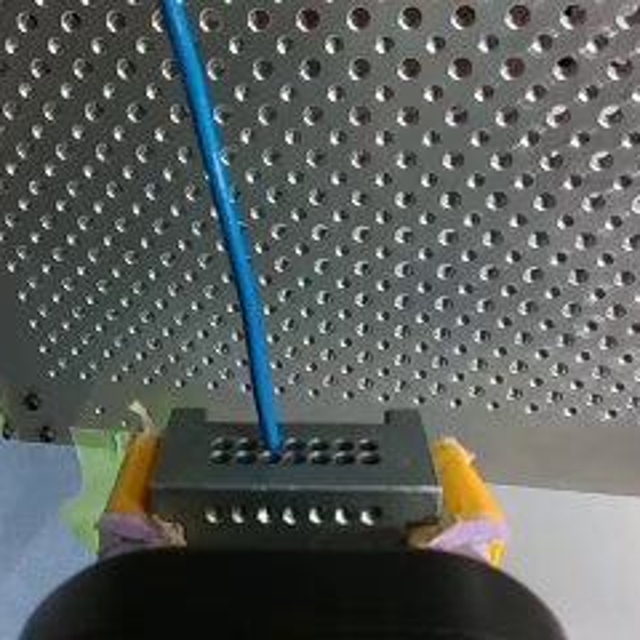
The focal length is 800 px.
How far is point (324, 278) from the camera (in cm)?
40.3
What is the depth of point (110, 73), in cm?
34.9
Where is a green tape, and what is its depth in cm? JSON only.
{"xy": [100, 446], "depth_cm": 52.9}
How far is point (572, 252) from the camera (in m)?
0.367
